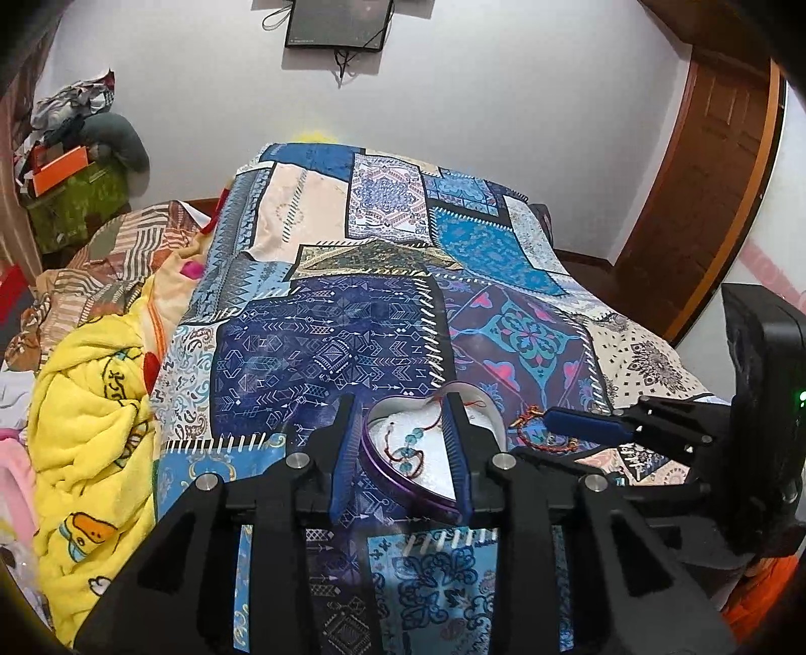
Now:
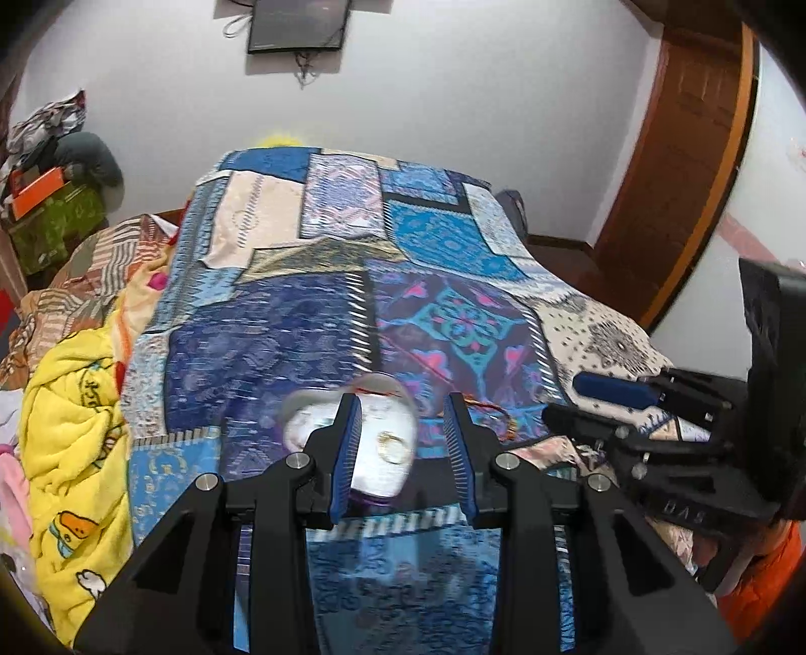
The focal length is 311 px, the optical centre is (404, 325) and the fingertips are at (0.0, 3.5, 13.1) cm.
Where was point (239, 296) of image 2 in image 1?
[298, 293]
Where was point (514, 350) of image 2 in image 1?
[571, 365]
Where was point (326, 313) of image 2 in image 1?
[397, 317]
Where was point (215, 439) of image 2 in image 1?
[280, 447]
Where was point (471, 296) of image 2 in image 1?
[530, 310]
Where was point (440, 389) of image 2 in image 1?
[510, 400]
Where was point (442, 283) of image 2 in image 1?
[503, 295]
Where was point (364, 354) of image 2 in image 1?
[437, 362]
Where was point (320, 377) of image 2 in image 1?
[395, 383]
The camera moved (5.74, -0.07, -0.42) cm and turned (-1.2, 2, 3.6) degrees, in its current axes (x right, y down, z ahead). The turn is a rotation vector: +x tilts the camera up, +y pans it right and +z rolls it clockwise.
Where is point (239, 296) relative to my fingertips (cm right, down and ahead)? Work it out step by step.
Same point in image 1: (298, 293)
Lens distortion: too large to triangulate
Depth ≈ 28.6 cm
Right of the camera ≈ -17.0 cm
Down from the camera ≈ -2.9 cm
Offset = (right, down, depth) - fingertips = (-17.0, -2.9, 28.6) - (0.0, 3.5, 13.1) = (-17.0, -6.4, 15.5) cm
Would the fingertips close on that exact spot? no
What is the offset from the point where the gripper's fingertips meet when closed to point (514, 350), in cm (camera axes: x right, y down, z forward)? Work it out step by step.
Same point in image 1: (571, 365)
Lens distortion: too large to triangulate
Depth ≈ 31.4 cm
Right of the camera ≈ 11.7 cm
Down from the camera ≈ 2.7 cm
Offset = (right, down, depth) - fingertips = (11.7, 2.7, 31.4) - (0.0, 3.5, 13.1) = (11.7, -0.8, 18.3) cm
Would the fingertips close on that exact spot? no
